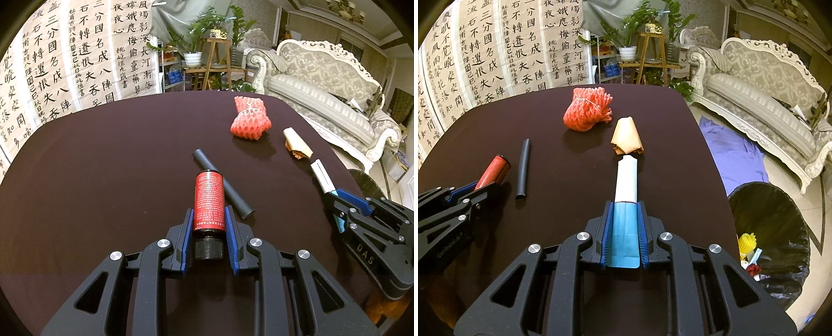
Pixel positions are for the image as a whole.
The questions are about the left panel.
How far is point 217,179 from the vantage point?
124 millimetres

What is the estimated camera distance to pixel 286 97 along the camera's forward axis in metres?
1.33

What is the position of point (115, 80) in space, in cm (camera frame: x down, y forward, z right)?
(-60.4, 76.1, -60.5)

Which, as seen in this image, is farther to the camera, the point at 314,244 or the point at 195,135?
the point at 195,135

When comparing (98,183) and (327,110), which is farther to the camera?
(327,110)

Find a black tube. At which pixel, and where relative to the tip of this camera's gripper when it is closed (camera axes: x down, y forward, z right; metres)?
[236, 199], offset (-0.011, 0.015, 0.025)

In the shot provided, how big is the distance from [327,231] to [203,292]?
13.9 centimetres

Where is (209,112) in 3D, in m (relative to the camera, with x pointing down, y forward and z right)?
(-0.112, 0.272, -0.001)

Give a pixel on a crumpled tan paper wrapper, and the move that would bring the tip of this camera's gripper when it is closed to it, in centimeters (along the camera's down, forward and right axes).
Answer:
(297, 143), offset (-7.7, 6.1, 12.1)

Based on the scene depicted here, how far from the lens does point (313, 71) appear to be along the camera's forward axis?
1339 millimetres

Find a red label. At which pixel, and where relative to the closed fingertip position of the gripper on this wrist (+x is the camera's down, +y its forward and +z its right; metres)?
(209,201), offset (-0.015, -0.021, 0.000)

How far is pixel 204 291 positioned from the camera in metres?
0.10

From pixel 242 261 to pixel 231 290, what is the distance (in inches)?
2.18

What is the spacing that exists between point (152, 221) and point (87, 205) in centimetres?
8.4

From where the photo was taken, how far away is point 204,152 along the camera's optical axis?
0.20m

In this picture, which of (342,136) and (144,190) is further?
(342,136)

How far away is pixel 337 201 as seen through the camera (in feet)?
0.40

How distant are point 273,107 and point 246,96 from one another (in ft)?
0.25

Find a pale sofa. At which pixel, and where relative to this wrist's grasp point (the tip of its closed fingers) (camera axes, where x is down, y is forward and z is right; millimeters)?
[323, 85], offset (-1127, 1212, 1397)

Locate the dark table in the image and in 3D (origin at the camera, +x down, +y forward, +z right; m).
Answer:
[103, 180], at (0.008, 0.156, -0.125)

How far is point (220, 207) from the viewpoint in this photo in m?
0.11

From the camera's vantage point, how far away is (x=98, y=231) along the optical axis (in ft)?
0.38
